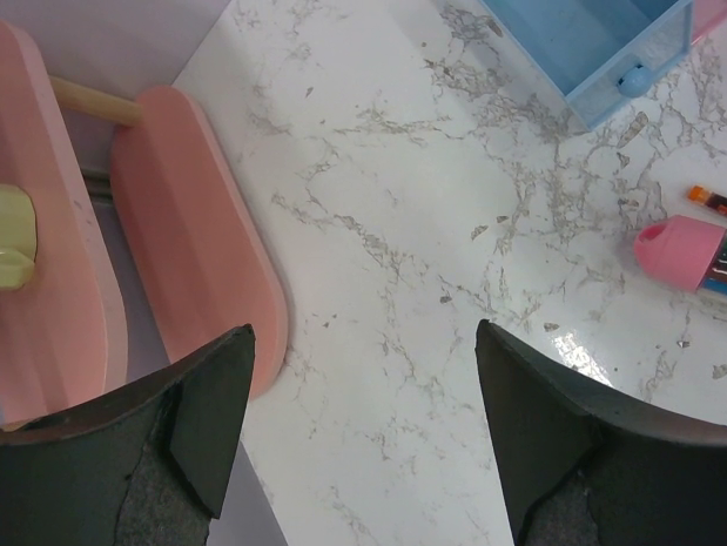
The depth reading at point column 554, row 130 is 33.9 cm.
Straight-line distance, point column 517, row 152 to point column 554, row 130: 3.0 cm.
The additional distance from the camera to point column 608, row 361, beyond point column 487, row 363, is 18.6 cm.
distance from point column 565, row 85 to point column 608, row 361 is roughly 20.1 cm
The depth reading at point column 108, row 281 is 31.7 cm.
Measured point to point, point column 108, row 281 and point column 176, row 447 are 26.9 cm apart.
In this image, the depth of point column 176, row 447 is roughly 8.9 cm.
